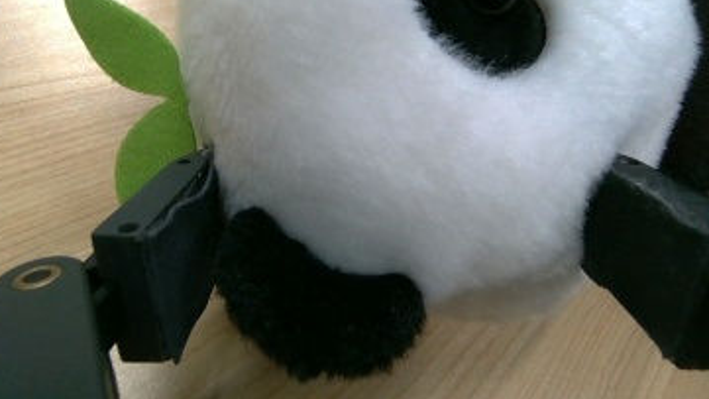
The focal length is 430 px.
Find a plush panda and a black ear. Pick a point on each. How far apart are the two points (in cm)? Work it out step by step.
Plush panda: pixel (433, 69), depth ≈ 7.5 cm
Black ear: pixel (332, 323), depth ≈ 7.8 cm
Difference across the image ≈ 4.9 cm
Depth difference = 7.8 - 7.5 = 0.3 cm
Distance = sqrt(difference across the image^2 + depth difference^2) = sqrt(4.9^2 + 0.3^2) = 4.9 cm
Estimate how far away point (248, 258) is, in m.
0.080
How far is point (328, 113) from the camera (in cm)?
7.6
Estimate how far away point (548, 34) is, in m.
0.080
